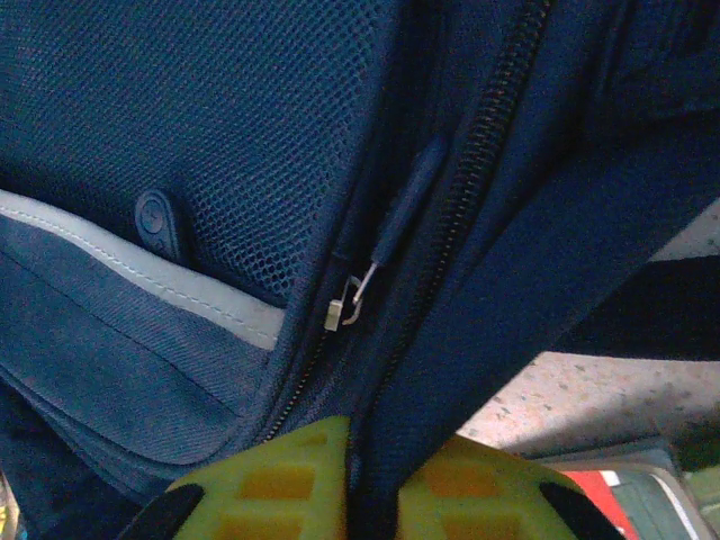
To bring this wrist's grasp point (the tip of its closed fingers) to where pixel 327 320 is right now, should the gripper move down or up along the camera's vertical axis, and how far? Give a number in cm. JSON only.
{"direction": "up", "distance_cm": 2.4}

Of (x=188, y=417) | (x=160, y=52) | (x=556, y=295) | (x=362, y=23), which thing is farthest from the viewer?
(x=188, y=417)

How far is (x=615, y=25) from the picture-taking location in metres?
0.074

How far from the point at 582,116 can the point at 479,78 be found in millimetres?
20

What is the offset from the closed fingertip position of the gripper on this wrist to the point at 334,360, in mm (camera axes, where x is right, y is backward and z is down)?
(-8, -17, -13)

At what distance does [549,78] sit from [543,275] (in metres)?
0.036

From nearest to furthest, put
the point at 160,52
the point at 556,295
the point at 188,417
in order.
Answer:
the point at 556,295 < the point at 160,52 < the point at 188,417

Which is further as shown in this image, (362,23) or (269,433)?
(269,433)

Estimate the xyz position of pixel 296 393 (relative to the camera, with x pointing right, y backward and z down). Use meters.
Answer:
(-0.017, -0.114, 0.031)

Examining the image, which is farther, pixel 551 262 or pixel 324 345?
pixel 324 345

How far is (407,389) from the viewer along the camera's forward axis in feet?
0.236

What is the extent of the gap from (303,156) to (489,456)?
7.1 cm

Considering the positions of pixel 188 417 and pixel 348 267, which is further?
pixel 188 417

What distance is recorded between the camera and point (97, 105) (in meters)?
0.119

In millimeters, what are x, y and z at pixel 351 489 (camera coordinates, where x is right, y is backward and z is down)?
(-2, -71, 35)

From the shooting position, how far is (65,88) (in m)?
0.122

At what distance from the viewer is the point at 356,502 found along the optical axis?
7.0 cm

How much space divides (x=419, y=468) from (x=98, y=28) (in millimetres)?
129

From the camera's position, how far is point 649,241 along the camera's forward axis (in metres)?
0.065

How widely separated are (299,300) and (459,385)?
0.156ft

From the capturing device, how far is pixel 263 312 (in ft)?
0.365

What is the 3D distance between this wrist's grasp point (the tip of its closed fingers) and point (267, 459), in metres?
0.028

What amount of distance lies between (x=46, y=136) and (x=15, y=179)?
0.025m

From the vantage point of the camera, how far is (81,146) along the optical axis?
4.94 inches

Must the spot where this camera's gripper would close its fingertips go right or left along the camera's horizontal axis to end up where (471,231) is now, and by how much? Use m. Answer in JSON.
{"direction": "right", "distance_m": 0.020}

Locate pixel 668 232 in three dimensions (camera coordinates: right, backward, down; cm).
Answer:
(4.6, -6.5, -0.6)

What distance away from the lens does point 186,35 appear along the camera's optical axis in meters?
0.103
